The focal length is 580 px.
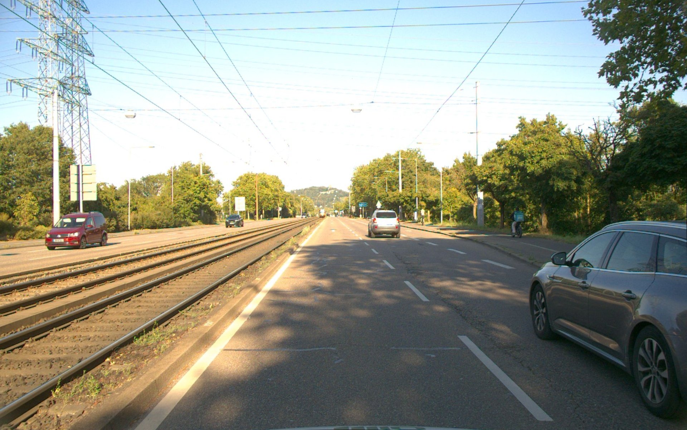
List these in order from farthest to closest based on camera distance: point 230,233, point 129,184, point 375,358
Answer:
point 129,184 > point 230,233 > point 375,358

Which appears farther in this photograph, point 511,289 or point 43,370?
point 511,289

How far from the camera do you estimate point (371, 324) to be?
8.21 metres

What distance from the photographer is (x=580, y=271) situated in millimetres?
5914

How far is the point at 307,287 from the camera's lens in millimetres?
12455

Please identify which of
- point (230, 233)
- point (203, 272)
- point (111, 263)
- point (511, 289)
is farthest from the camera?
point (230, 233)

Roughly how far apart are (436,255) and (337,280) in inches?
336

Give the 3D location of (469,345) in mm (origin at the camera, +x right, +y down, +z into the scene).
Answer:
(1447, 1534, 6952)

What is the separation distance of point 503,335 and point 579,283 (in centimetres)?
165

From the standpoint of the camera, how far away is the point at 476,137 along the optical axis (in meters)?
47.3

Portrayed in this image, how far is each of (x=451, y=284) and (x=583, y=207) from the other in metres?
25.4

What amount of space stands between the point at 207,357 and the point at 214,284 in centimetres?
814

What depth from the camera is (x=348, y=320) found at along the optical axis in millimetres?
8530

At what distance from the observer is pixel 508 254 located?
70.2ft

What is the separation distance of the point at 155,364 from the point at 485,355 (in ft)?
12.1

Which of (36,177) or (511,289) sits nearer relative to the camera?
(511,289)

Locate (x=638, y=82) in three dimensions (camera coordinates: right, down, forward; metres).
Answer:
(5.62, -2.37, 11.19)

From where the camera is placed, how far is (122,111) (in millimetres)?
37995

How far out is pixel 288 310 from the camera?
376 inches

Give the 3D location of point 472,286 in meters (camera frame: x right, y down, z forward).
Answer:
(2.65, 1.55, 12.47)

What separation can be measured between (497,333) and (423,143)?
183 ft

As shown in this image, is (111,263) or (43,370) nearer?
(43,370)

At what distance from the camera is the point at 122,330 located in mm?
8661
